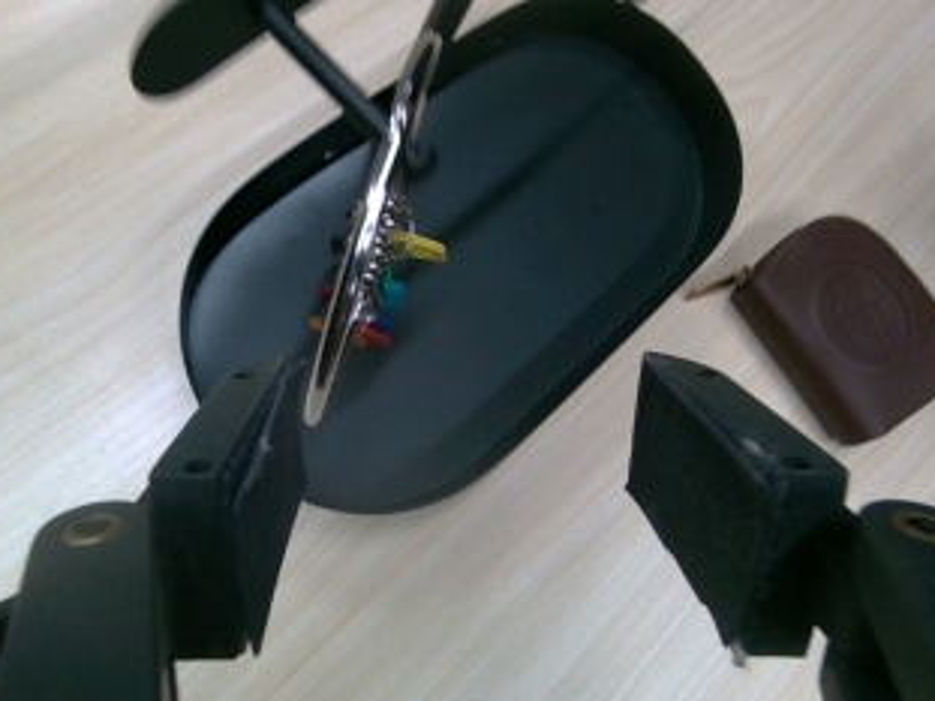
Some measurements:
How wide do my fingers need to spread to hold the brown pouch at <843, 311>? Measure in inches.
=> Best guess: 3.4 in.
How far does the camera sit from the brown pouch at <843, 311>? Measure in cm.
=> It's roughly 32.2 cm from the lens.
